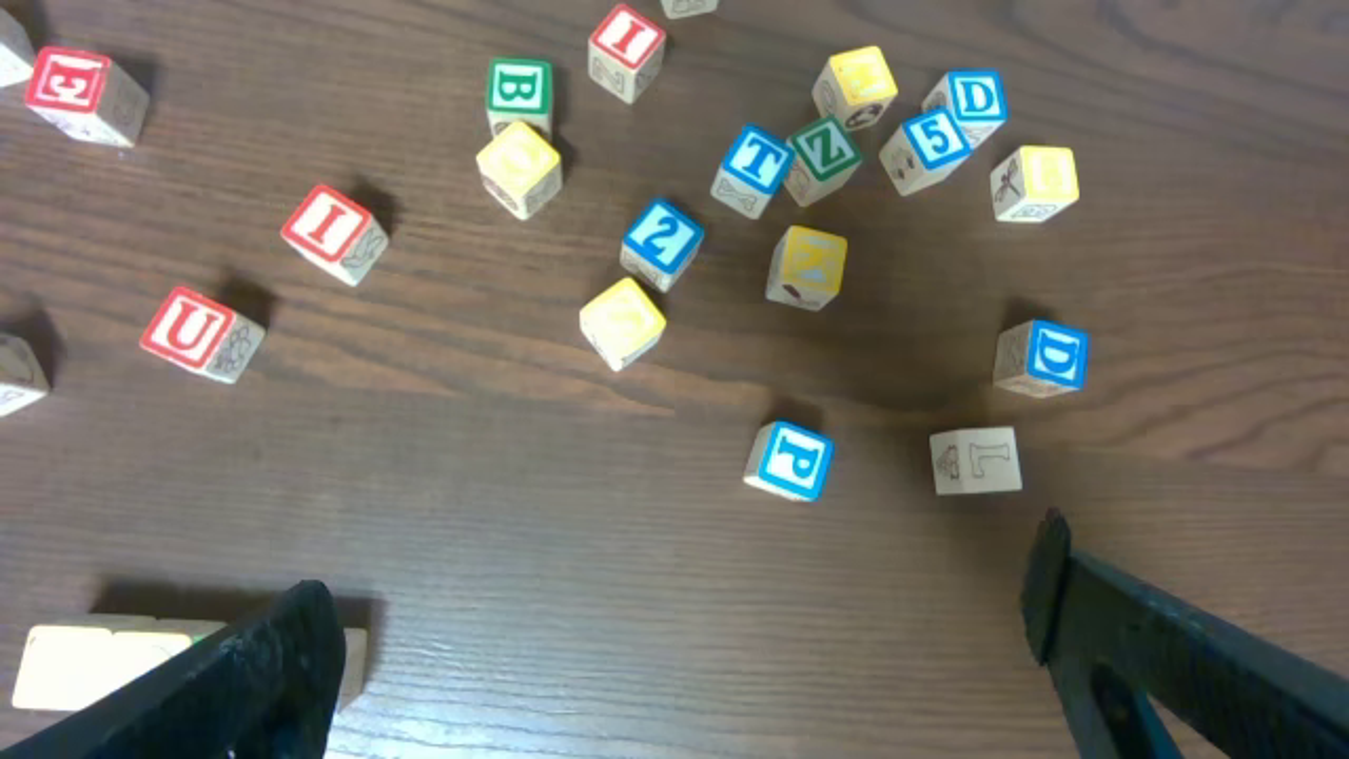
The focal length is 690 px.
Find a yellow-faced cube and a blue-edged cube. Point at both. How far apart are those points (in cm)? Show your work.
Yellow-faced cube: pixel (517, 161), depth ≈ 32.9 cm
Blue-edged cube: pixel (793, 452), depth ≈ 31.8 cm
Gap across the image ≈ 19.1 cm
Depth gap = 32.9 − 31.8 = 1.1 cm
Distance = √(gap across the image² + depth gap²) = √(19.1² + 1.1²) = 19.1 cm
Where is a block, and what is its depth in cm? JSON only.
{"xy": [87, 95], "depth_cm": 31.0}
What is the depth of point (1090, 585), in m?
0.08
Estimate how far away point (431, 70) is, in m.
0.37
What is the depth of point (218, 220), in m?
0.34
